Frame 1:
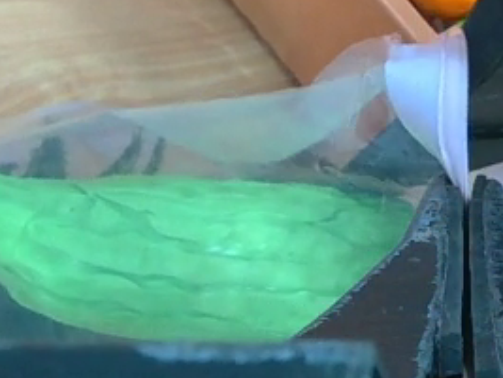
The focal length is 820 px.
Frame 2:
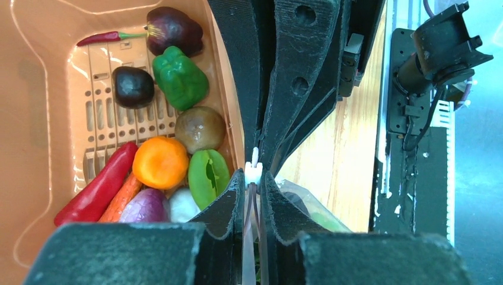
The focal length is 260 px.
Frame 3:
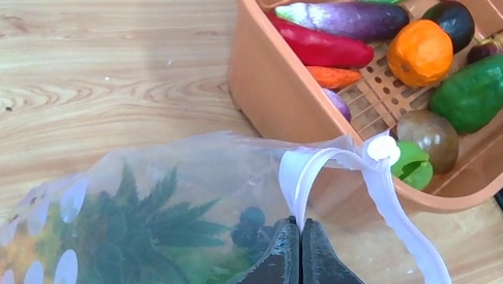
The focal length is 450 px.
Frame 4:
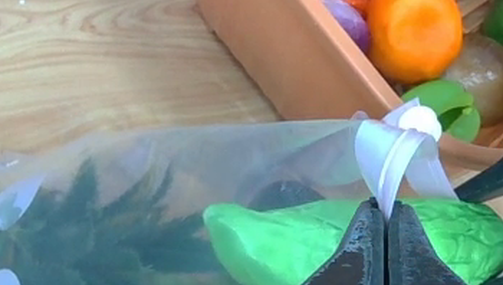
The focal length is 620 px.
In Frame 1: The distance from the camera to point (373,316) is 0.087 metres.
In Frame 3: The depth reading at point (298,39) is 0.450 metres.
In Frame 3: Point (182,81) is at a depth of 0.481 metres.
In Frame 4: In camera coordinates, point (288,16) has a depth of 0.327 metres.
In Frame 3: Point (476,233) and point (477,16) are 0.285 metres apart.
